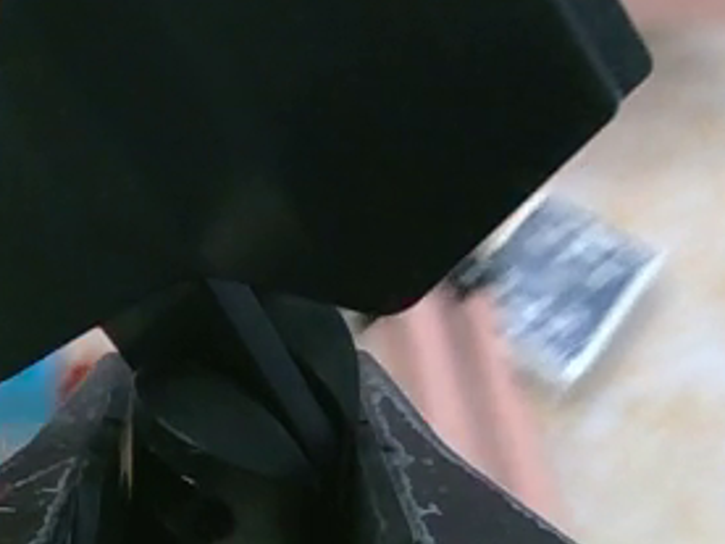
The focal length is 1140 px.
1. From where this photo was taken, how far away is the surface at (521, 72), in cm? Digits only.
8.4
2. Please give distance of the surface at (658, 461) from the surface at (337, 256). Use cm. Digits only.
40.8
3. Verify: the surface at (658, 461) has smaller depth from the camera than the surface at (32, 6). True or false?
false
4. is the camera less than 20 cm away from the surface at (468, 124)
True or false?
true
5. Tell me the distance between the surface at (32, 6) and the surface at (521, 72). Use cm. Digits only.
4.0
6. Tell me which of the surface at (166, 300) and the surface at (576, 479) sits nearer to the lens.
surface at (166, 300)
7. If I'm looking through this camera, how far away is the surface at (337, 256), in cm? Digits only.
9.4
